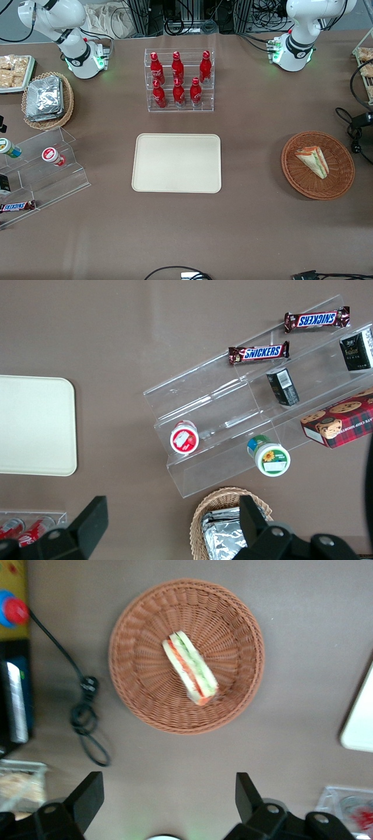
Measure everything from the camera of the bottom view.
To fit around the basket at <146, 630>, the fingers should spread twenty-nine centimetres.
